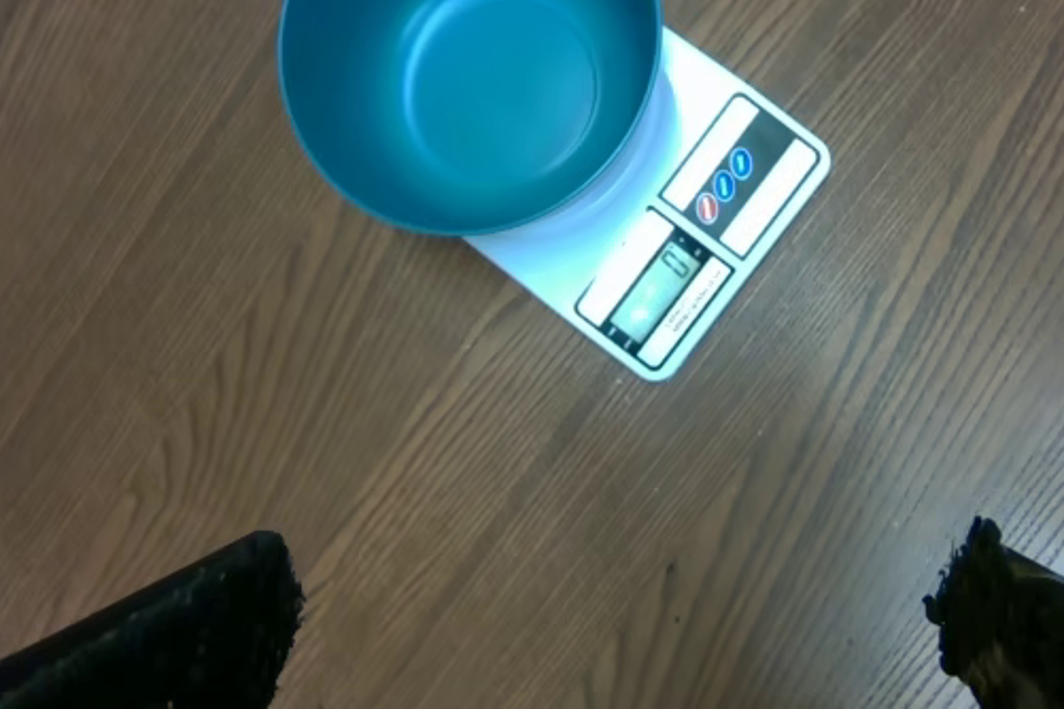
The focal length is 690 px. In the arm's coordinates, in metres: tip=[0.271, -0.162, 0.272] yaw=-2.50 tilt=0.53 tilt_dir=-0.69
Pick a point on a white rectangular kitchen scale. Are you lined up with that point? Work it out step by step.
White rectangular kitchen scale: at (642, 255)
Spot straight below the gripper: (701, 419)
Error right in the image: about -0.030 m
Error up in the image: about 0.086 m
Image right, in the arm's axes = (cos(yaw), sin(yaw)) = (cos(-2.50), sin(-2.50)) = (-0.801, -0.598)
Image up, in the arm's axes = (-sin(yaw), cos(yaw)) = (0.598, -0.801)
Move = error right * image right + error up * image up = -0.030 * (-0.801, -0.598) + 0.086 * (0.598, -0.801) = (0.075, -0.051) m
Goal = tip + move = (0.271, -0.162) + (0.075, -0.051) = (0.346, -0.213) m
Distance to move = sqrt(0.075^2 + (-0.051)^2) = 0.091 m
Lined up (within 0.02 m)? 0.091 >= 0.02, so no
